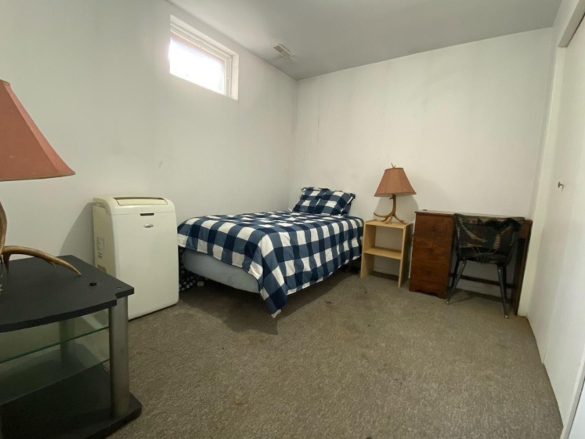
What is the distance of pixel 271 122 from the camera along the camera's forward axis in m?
3.38

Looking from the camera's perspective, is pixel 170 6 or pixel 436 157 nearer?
pixel 170 6

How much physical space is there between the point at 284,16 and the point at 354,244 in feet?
7.36

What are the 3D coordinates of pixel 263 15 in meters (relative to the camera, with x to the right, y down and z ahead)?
(-0.26, -1.78, 2.27)

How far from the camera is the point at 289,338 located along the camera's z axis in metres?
1.71

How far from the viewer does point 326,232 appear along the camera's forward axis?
94.8 inches

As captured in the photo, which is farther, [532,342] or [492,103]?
[492,103]

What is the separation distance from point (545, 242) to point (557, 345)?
0.86 metres

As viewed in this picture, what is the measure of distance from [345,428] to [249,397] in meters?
0.43

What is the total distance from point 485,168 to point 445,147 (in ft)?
1.36

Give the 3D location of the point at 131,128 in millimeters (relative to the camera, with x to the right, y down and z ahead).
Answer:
(-1283, -716, 1998)

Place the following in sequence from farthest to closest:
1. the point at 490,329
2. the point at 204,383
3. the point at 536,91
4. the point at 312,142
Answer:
the point at 312,142 > the point at 536,91 > the point at 490,329 > the point at 204,383

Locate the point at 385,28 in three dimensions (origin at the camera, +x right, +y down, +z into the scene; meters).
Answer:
(0.84, -1.75, 2.47)

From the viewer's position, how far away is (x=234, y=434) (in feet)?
3.34

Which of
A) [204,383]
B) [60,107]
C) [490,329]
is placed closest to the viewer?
[204,383]

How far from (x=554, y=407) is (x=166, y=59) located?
3296 millimetres

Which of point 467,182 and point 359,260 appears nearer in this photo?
point 467,182

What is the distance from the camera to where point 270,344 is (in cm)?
163

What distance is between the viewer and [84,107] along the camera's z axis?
5.68 ft

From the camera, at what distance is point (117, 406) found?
1.00 metres

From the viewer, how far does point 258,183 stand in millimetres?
3321

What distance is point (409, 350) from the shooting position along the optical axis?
5.45 ft

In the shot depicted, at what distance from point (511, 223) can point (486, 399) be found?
1.40 m
